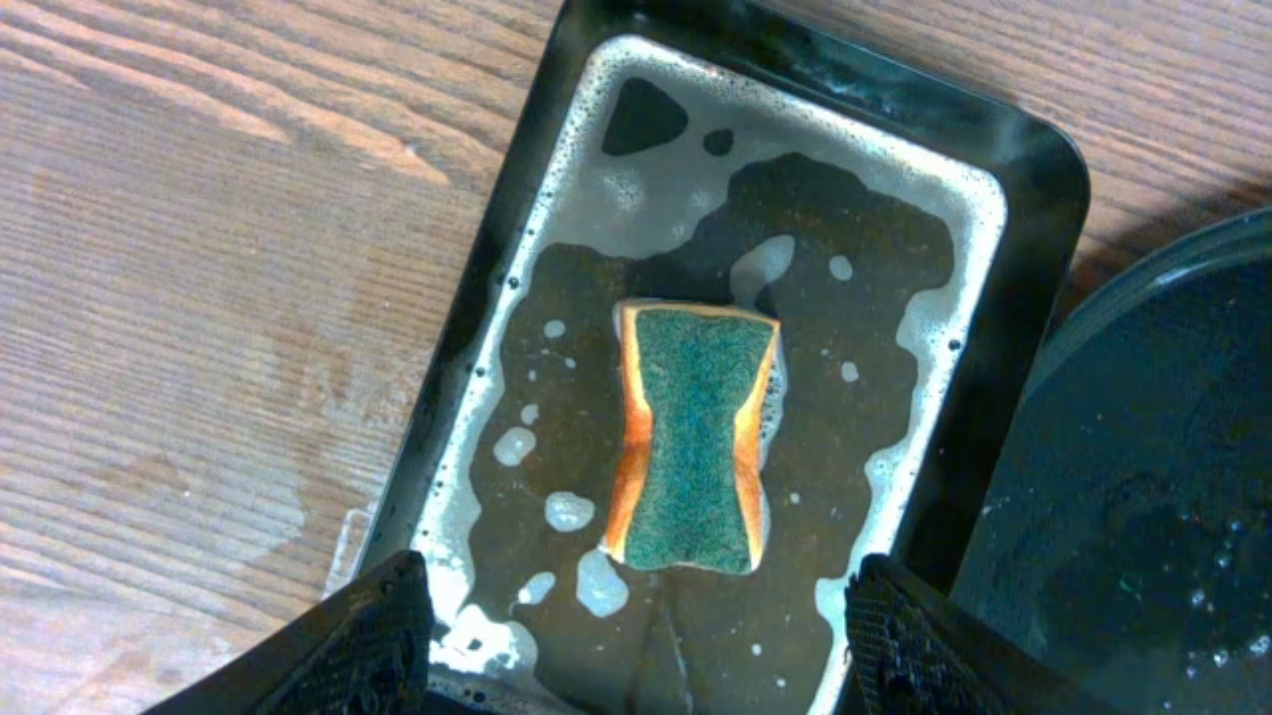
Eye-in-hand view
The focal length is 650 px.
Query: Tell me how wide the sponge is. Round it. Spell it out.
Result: five centimetres
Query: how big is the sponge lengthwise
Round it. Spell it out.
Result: nine centimetres
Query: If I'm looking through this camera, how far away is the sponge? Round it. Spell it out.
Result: twenty-two centimetres
